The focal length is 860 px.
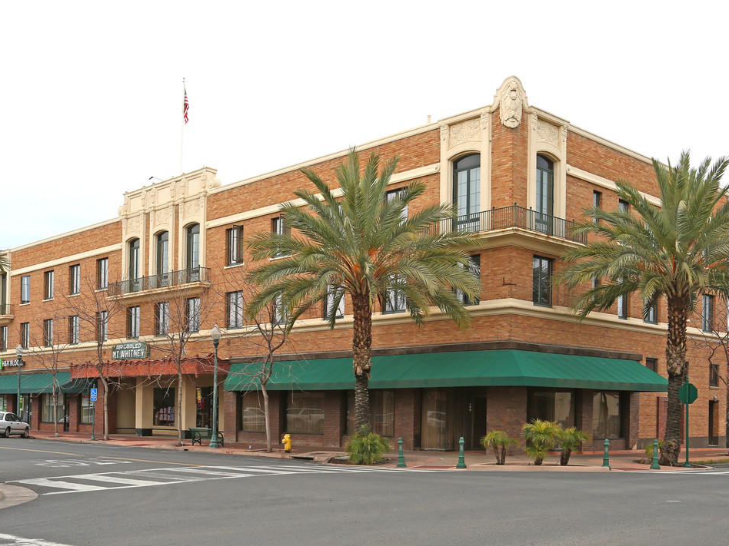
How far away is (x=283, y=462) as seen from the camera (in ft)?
91.7

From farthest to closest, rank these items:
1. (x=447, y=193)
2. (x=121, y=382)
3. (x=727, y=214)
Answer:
(x=121, y=382) → (x=447, y=193) → (x=727, y=214)

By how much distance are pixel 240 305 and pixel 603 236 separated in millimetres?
17121

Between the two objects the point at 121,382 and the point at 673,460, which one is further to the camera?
the point at 121,382

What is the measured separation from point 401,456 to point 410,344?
776cm

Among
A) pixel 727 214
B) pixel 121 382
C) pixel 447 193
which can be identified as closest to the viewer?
pixel 727 214

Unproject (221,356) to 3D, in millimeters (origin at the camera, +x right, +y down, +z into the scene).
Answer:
(-6997, 4111, 41957)

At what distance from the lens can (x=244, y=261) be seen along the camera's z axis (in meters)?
40.5

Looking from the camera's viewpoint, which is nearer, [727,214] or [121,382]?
[727,214]

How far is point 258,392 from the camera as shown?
3874cm

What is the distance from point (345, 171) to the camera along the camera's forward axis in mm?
29067

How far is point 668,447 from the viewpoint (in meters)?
27.6

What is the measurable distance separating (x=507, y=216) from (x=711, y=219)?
22.1 ft

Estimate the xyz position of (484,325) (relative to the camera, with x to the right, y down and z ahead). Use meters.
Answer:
(4.32, 1.90, 30.70)

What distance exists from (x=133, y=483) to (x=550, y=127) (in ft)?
68.0

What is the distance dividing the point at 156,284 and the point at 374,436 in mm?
21513

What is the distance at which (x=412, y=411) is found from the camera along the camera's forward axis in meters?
32.3

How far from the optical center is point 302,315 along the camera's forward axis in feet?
125

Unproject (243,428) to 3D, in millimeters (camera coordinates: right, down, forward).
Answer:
(-5676, 7278, 40079)

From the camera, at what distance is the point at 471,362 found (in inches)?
1179

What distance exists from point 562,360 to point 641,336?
7143mm

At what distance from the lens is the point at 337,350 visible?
35.7 metres
